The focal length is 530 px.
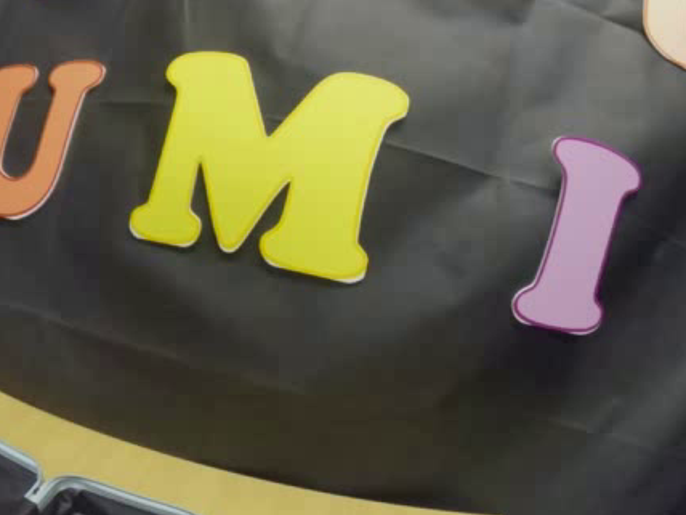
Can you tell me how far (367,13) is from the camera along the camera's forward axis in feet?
2.433

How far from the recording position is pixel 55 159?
77.4 centimetres

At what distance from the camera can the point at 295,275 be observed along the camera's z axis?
29.77 inches

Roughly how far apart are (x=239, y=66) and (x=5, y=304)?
58.7cm

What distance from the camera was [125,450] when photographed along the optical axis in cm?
74.9

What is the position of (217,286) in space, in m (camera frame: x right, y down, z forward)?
(-0.182, 0.042, 0.754)

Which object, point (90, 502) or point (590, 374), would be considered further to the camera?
point (590, 374)

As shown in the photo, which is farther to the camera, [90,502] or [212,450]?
[212,450]

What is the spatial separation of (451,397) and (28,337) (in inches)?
28.56

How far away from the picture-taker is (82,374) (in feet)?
2.567

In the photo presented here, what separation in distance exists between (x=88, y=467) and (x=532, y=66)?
95.6 centimetres

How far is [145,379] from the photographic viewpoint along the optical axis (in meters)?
0.772

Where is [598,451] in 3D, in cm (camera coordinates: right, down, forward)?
(44.4, 35.7, 77.1)

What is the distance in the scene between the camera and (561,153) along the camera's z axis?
0.725 meters

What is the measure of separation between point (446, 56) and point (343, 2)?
0.187 meters

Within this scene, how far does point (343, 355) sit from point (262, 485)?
0.273m

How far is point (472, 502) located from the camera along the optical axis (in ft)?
2.548

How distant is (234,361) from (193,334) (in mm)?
79

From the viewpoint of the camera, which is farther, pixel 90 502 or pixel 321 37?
pixel 321 37

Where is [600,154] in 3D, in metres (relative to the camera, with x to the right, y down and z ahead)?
(0.378, -0.196, 0.725)

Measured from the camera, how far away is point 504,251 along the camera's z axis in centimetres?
72.9
